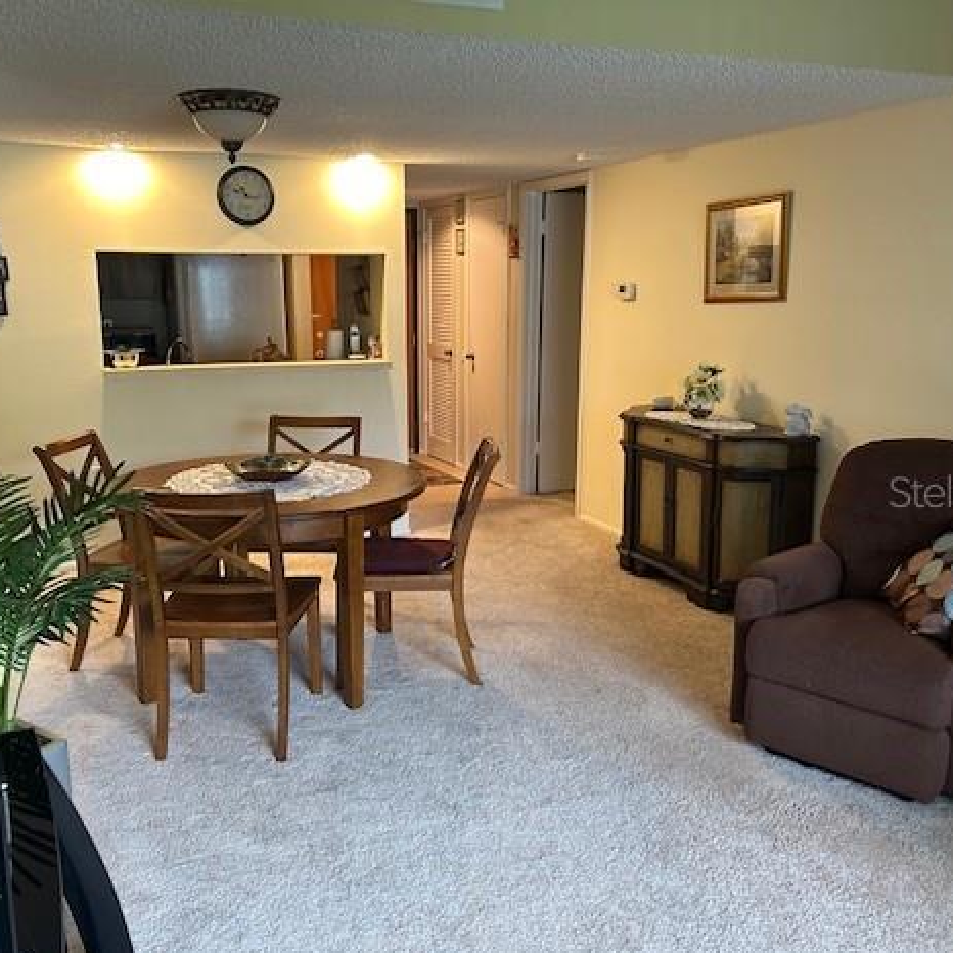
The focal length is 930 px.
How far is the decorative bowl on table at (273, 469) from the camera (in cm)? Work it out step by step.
Edge pixels: (225, 465), (309, 465)
Physical size: about 32.8 cm
Apparent size = 309 - 225 = 84 px
Depth = focal length * physical size / apparent size = 930 * 32.8 / 84 = 363.1 cm
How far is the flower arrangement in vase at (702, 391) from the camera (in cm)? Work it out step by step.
Edge pixels: (702, 363), (702, 419)
Physical size: about 26.6 cm
Apparent size = 419 - 363 = 56 px
Depth = focal length * physical size / apparent size = 930 * 26.6 / 56 = 441.8 cm
